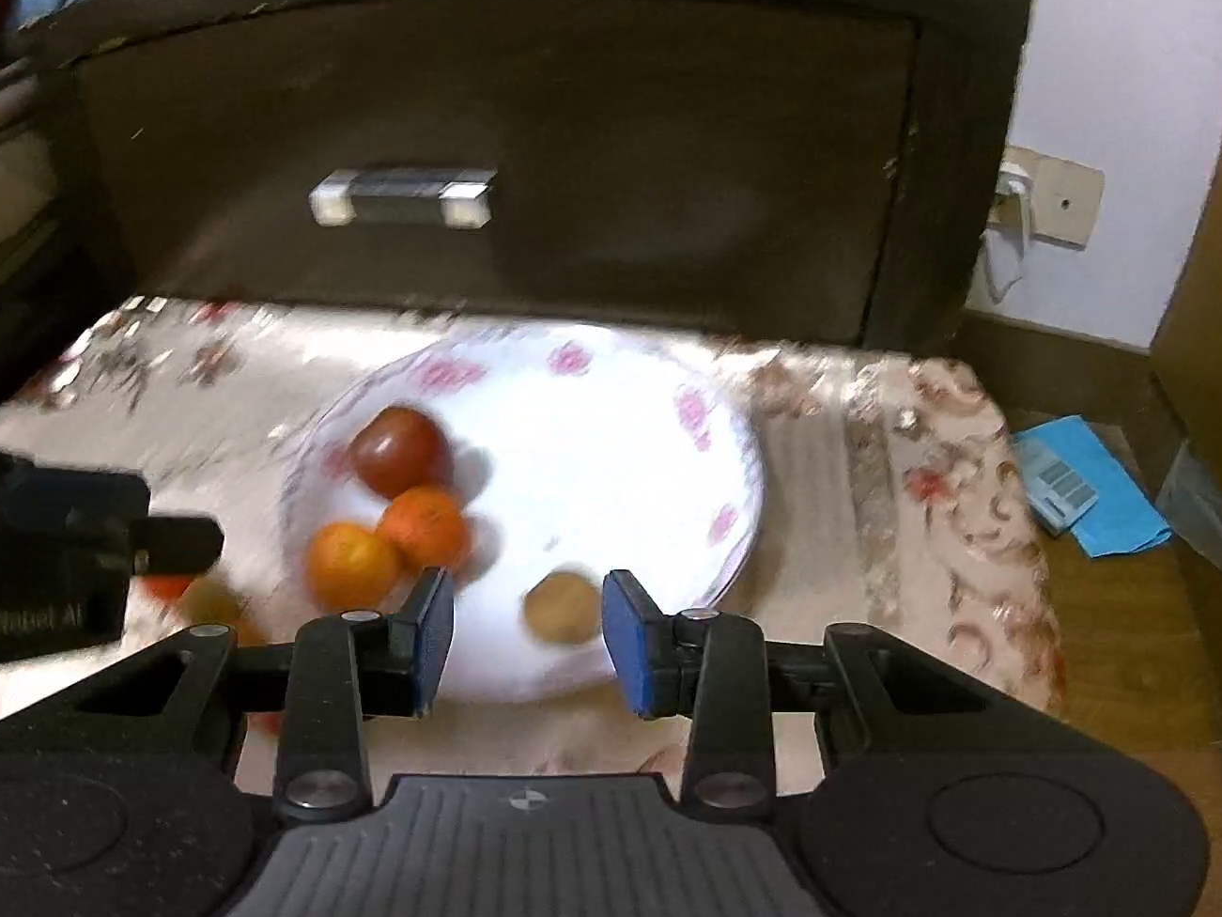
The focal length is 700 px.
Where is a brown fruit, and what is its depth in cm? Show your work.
Position in the image: (399, 451)
Edges: (351, 462), (446, 438)
Apparent span = sqrt((446 - 351)^2 + (462 - 438)^2) = 98 px
Real span: about 3.9 cm
Depth = focal length * real span / apparent span = 700 * 3.9 / 98 = 27.9 cm
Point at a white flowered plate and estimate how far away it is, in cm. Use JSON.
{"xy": [598, 456], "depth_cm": 28.5}
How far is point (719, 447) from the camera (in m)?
0.260
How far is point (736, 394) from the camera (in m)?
0.307
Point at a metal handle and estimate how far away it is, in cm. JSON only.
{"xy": [374, 196], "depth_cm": 30.9}
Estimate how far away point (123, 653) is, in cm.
24.0
